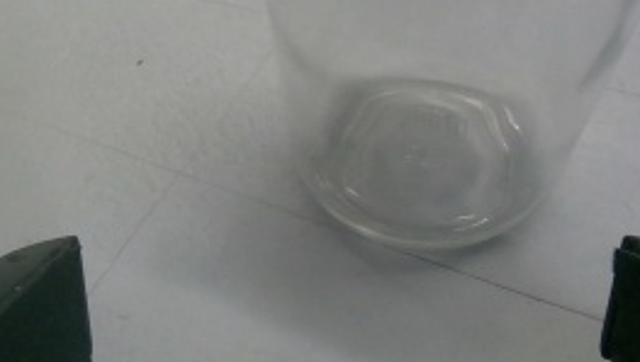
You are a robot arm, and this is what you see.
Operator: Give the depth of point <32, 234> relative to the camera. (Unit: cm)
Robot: 17.6 cm
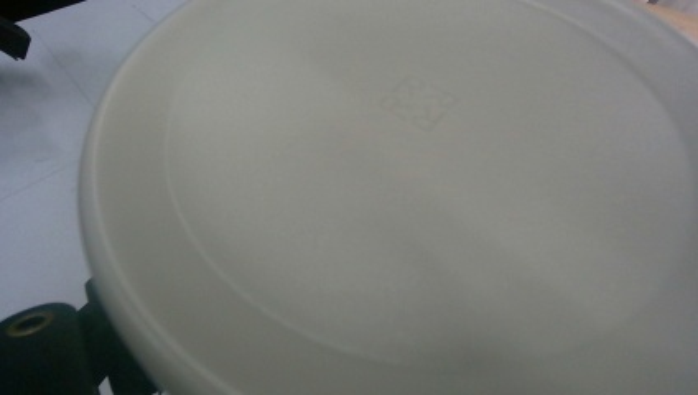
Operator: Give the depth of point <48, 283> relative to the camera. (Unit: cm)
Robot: 19.4 cm
